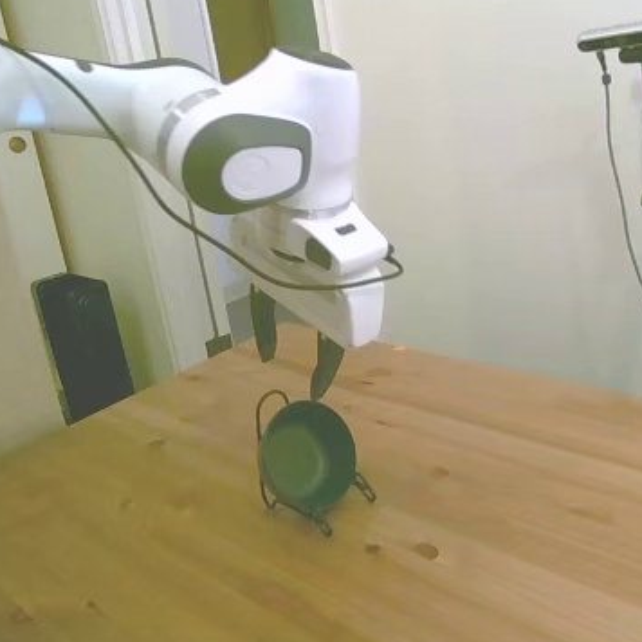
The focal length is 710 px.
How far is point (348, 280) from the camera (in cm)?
63.6
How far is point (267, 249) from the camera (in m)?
0.718
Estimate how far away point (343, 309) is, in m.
0.656
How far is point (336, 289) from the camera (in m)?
0.660
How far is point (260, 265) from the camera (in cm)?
73.0
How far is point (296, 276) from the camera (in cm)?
69.3
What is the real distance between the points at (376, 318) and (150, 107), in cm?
27.1
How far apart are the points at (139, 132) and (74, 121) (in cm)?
5.1
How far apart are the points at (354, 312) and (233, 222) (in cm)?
18.5
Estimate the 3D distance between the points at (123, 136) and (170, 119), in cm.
7.6
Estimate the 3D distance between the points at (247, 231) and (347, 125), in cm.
18.4
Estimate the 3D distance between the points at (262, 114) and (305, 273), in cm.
17.9
